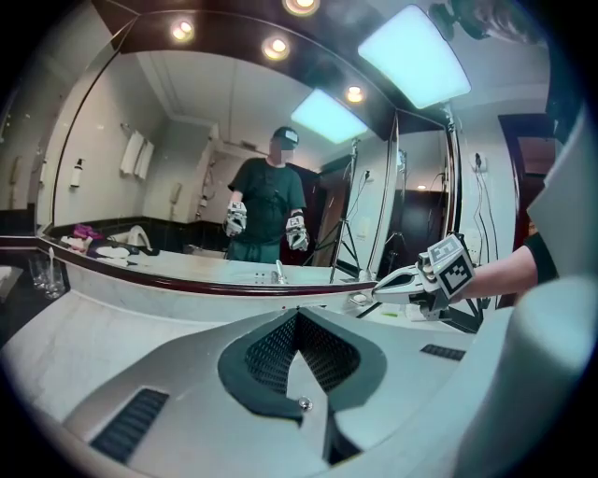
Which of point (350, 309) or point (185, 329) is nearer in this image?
point (185, 329)

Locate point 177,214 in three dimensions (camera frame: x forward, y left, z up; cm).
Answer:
(128.6, 132.4, 26.4)

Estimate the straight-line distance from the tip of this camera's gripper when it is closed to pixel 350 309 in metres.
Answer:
0.591

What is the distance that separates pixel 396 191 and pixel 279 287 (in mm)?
1011

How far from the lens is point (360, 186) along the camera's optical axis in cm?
111.6

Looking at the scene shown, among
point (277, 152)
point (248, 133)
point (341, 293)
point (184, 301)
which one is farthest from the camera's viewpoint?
point (248, 133)

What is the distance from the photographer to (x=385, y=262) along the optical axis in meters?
0.894

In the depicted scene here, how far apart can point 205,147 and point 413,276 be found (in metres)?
2.019

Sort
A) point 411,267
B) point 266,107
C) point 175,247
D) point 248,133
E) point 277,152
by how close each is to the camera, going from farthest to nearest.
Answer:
point 248,133, point 175,247, point 266,107, point 277,152, point 411,267

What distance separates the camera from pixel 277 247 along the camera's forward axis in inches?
42.52

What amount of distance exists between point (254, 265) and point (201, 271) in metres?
0.357

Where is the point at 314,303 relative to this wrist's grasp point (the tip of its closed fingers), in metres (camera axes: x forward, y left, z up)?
(0.368, -0.055, -0.185)

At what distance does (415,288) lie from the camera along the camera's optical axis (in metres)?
0.199

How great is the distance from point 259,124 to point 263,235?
1396 millimetres

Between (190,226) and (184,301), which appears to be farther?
(190,226)

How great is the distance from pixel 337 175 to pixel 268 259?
146.4 centimetres

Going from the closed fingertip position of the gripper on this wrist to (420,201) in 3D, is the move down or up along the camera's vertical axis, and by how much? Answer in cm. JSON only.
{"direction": "up", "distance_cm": 29.8}

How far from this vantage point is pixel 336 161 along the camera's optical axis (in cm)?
174.6

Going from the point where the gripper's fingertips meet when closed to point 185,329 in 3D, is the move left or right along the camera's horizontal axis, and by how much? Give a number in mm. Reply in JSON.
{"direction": "left", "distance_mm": 304}

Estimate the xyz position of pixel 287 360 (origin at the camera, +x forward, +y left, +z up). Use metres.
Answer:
(0.079, 0.007, -0.085)

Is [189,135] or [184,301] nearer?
[184,301]

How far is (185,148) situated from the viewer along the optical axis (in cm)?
117.8

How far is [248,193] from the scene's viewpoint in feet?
2.923

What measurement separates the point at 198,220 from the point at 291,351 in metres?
2.290

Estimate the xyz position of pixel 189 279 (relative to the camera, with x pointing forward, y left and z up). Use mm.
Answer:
(307, 280, -109)

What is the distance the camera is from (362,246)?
3.425ft

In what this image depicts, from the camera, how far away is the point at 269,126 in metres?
1.393
